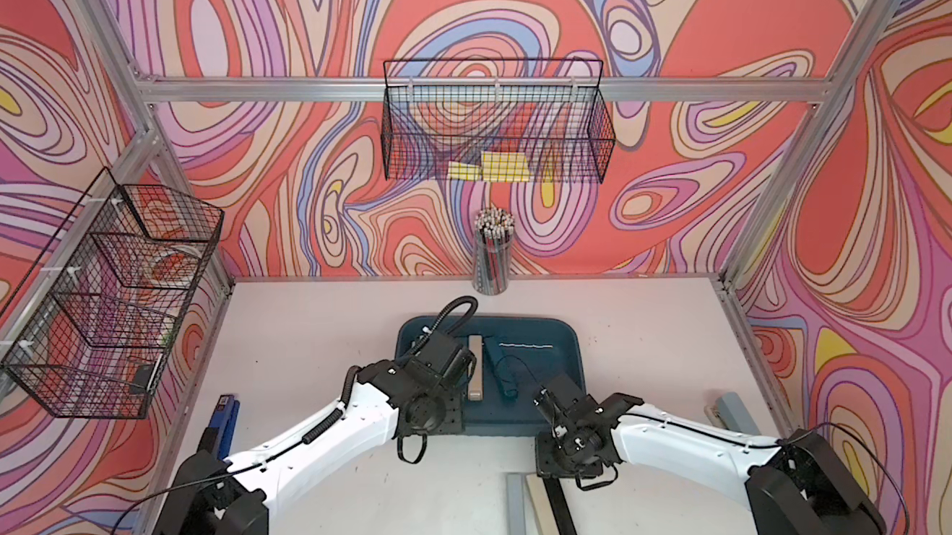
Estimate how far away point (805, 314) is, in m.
1.007
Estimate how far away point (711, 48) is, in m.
0.897
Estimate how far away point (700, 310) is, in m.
1.181
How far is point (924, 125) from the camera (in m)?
0.750
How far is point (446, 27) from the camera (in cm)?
86.4
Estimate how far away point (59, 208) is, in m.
0.743
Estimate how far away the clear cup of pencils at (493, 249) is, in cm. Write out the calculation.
Endpoints: (493, 203), (493, 295)
Real size ~ 20.6 cm
Size in pixels = 295 - 203 = 92 px
Focal length ~ 530 px
Depth = focal length * real size / size in pixels = 530 * 20.6 / 92 = 118.7 cm
